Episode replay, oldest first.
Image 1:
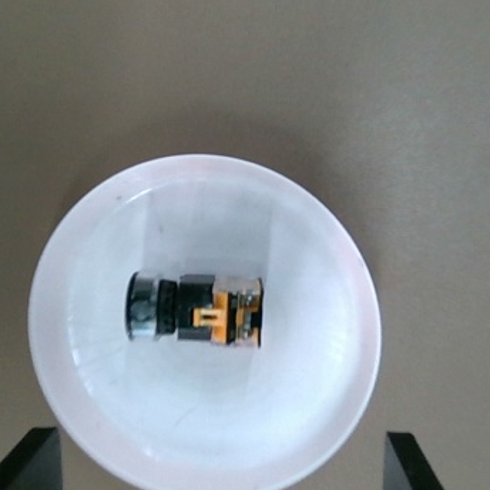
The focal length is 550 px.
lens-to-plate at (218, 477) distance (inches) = 11.9
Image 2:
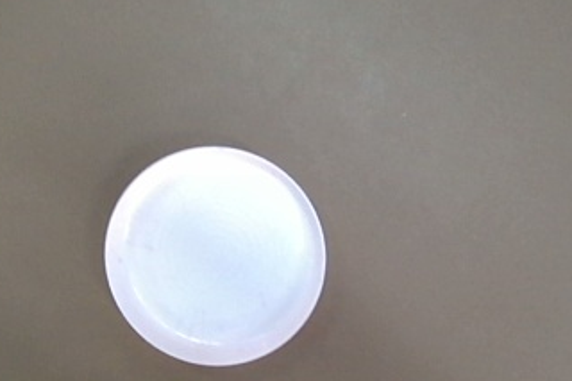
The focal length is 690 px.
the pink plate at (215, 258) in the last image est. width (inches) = 7.4
